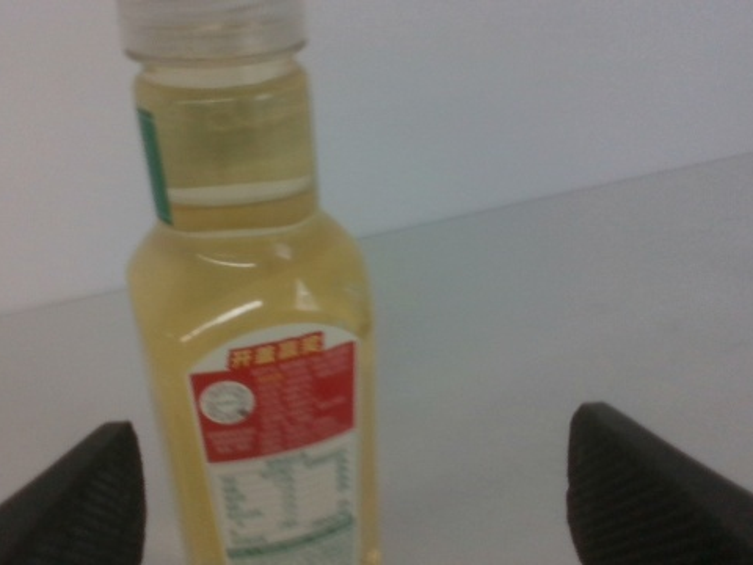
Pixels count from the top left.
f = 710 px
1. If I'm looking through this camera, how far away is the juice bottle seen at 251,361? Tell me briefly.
About 16.9 cm from the camera.
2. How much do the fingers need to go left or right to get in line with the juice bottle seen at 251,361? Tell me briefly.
From here, 2.5 cm to the left.
